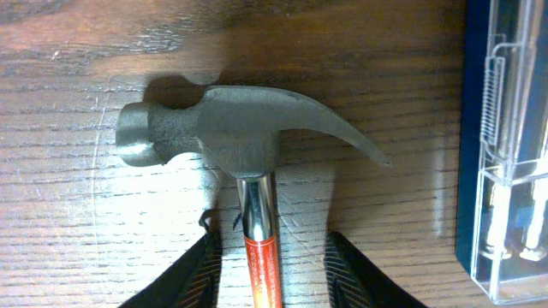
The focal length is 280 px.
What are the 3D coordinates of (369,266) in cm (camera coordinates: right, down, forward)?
(2.5, 2.9, 7.1)

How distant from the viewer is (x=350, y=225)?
0.095m

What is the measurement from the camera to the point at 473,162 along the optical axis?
7.7cm

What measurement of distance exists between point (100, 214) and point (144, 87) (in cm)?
4.7

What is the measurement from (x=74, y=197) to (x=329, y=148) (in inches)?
3.27

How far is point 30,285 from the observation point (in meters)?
0.105

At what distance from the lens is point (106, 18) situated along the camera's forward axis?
2.71 inches

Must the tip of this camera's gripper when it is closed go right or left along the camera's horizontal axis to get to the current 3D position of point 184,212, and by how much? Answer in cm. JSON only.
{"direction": "left", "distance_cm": 2.9}

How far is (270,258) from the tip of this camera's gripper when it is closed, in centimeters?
1.0

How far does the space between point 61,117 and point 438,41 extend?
4.16 inches

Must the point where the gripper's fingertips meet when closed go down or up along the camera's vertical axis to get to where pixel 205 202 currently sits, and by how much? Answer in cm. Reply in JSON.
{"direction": "up", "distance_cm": 1.9}

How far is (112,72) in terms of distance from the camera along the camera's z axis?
74 mm

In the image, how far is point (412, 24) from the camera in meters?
0.070

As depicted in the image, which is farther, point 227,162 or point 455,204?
point 455,204

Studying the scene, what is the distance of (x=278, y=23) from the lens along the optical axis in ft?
0.229

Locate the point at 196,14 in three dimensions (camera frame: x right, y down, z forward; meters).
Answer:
(-0.019, -0.034, 0.069)

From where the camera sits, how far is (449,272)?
0.103m

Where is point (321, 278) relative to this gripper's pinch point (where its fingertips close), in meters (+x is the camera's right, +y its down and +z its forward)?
(0.019, 0.013, 0.010)

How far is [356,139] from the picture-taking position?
0.262 ft

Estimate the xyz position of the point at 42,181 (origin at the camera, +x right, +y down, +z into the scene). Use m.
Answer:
(-0.073, 0.009, 0.087)

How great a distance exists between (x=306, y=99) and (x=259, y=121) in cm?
1.3

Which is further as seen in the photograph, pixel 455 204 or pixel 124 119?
pixel 455 204

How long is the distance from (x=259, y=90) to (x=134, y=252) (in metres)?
0.076

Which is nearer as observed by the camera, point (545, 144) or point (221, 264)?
point (545, 144)
